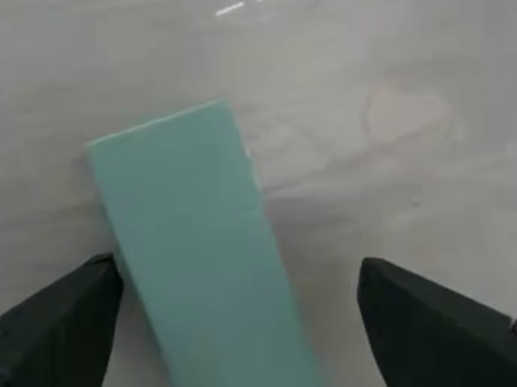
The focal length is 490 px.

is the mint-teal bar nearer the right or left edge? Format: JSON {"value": "left"}
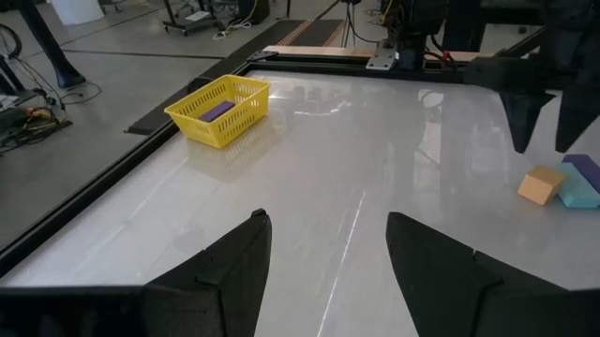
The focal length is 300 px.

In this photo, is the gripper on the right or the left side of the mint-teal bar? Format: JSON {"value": "left"}
